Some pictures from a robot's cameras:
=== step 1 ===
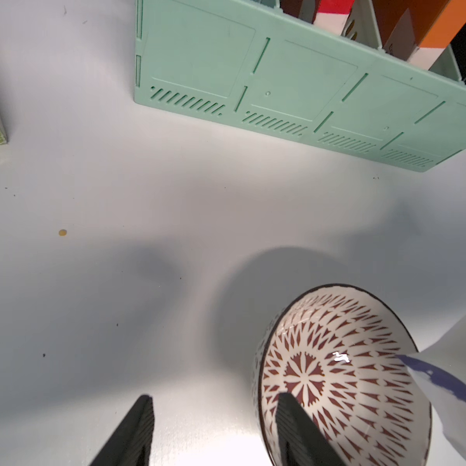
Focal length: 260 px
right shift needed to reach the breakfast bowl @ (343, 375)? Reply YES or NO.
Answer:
YES
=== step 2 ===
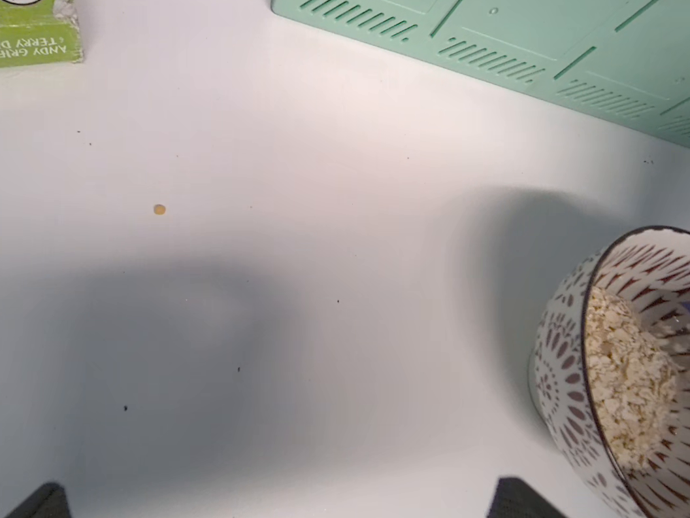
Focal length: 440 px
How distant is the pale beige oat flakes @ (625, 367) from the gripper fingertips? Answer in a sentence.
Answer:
The pale beige oat flakes @ (625, 367) sit 7.4in from the gripper's fingertips.
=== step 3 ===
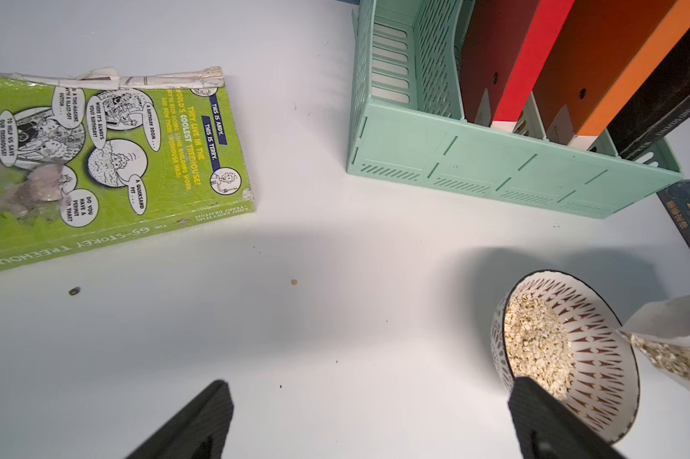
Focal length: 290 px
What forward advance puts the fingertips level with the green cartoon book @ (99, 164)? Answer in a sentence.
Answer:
The fingertips would draw even with the green cartoon book @ (99, 164) after a forward move of 5.5in.
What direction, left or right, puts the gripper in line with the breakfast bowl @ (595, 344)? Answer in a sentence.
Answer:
The side of the gripper that the breakfast bowl @ (595, 344) is on is the right.
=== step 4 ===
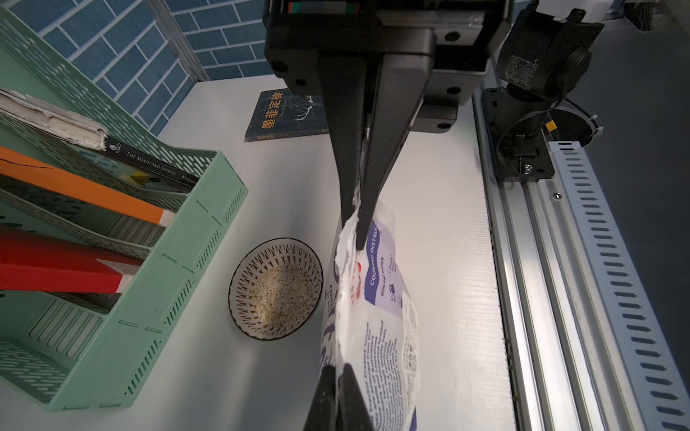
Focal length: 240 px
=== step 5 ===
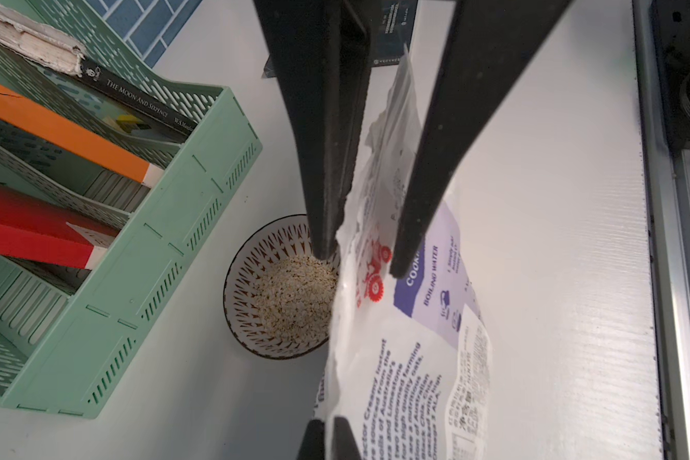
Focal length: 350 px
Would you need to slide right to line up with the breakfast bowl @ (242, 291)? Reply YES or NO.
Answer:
NO
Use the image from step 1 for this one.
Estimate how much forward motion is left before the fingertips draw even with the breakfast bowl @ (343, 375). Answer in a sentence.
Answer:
Looking down the gripper's axis, the fingertips are behind the breakfast bowl @ (343, 375) by 2.7in.
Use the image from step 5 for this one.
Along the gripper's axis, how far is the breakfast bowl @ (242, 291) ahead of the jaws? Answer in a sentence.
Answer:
The remaining forward travel before the fingers are even with the breakfast bowl @ (242, 291) is 7.0in.
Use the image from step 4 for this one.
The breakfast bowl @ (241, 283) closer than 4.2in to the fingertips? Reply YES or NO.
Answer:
NO
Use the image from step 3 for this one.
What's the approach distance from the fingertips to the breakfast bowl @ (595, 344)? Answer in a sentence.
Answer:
Only counting the approach direction, the breakfast bowl @ (595, 344) is forward of the fingertip plane by 4.0in.
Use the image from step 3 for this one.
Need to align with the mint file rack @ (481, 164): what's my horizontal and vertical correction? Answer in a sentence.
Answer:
In the plane perpendicular to the gripper's axis, the tool must move to align with the mint file rack @ (481, 164) by 4.1in to the right and 0.2in up.
